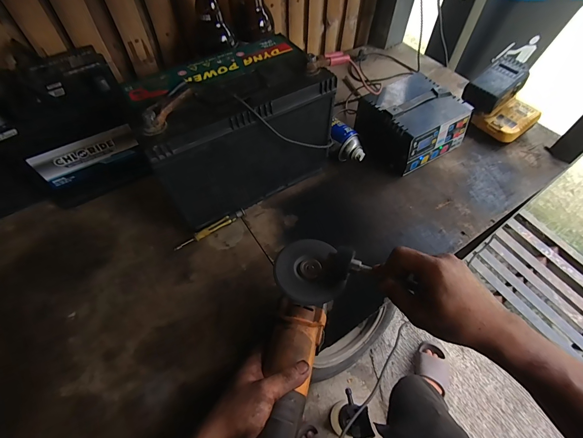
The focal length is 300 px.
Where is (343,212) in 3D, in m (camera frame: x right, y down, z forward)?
(0.098, -0.011, 0.558)

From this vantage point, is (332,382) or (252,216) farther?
(332,382)

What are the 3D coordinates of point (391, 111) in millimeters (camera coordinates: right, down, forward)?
(191, -204, 566)

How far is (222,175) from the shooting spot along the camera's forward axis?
1.558 ft

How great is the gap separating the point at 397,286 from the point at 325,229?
0.713 ft

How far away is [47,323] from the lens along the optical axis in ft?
1.467

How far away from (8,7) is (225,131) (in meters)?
0.438

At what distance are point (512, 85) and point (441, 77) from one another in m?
0.227

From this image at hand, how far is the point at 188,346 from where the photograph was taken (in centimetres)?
43.1

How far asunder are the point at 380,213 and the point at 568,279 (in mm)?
1310

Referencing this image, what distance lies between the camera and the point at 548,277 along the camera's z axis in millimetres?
1308

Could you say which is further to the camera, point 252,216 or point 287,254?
point 252,216

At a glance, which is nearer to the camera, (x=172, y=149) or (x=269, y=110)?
(x=172, y=149)

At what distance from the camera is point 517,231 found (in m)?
1.415

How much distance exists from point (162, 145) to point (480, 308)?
0.401 metres

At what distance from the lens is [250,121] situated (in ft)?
1.378

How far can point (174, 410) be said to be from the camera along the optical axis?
15.29 inches

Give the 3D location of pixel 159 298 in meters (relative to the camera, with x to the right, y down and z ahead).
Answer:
(-0.208, 0.126, 0.468)

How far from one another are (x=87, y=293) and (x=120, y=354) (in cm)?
12.1

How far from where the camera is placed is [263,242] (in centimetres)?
52.2

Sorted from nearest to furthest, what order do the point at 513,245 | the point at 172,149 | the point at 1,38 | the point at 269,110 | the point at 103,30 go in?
the point at 172,149
the point at 269,110
the point at 1,38
the point at 103,30
the point at 513,245

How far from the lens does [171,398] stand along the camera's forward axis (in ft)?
1.297

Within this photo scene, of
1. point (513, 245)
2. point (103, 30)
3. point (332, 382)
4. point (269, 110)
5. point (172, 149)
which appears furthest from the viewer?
point (513, 245)
